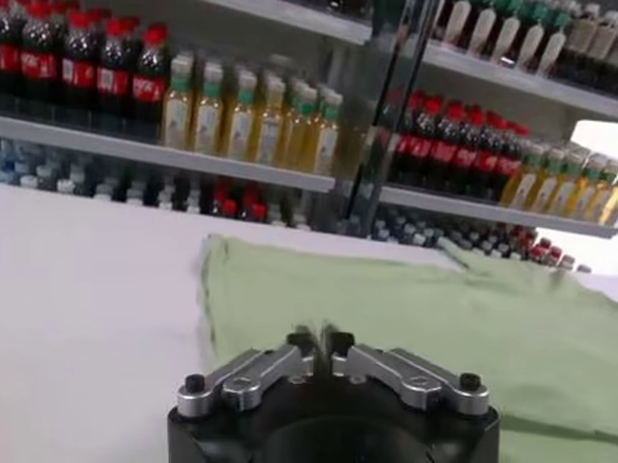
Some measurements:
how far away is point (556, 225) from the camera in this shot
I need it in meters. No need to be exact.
1.28 m.
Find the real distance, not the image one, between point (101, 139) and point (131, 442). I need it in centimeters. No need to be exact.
83 cm.
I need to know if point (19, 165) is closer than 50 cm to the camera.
No.
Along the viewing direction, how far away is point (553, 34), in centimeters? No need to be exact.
109 cm.
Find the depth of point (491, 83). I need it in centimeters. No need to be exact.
140 cm.
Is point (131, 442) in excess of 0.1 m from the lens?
Yes.
